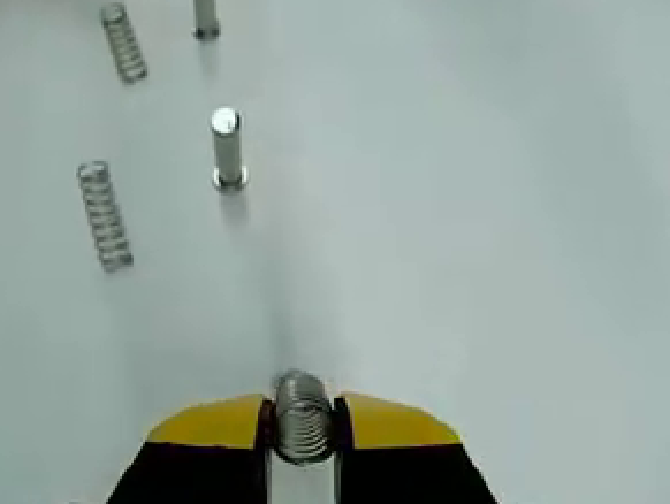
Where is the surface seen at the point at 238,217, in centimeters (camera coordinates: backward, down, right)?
(-22.6, -1.6, -4.5)

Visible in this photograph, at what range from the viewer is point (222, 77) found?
24.4 cm

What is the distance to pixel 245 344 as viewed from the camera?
0.211 meters

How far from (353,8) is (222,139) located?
149 mm

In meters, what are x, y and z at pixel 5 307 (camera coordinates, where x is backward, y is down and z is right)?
(-0.194, 0.032, -0.155)

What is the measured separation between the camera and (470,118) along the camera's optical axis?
263mm

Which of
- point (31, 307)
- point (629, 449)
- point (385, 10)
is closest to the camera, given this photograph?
point (31, 307)

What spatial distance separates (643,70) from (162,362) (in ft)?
1.262

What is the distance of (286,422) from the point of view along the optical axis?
0.116 metres

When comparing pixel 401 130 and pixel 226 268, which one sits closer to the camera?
pixel 226 268

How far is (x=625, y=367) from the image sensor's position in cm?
24.1

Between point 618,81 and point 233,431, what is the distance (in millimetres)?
343

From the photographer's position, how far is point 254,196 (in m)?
0.230

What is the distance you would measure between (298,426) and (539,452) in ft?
0.546

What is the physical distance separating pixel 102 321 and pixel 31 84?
144mm

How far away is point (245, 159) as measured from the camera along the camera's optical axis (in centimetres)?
23.4

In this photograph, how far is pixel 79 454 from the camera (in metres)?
0.185

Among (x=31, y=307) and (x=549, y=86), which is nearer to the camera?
(x=31, y=307)

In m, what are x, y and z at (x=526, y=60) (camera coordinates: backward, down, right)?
(-0.284, -0.120, 0.128)

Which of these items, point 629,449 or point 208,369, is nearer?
point 208,369

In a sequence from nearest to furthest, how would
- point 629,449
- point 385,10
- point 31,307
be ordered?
point 31,307 → point 629,449 → point 385,10

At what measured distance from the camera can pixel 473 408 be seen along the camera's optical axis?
0.221 meters

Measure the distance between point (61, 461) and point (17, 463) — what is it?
0.078 ft
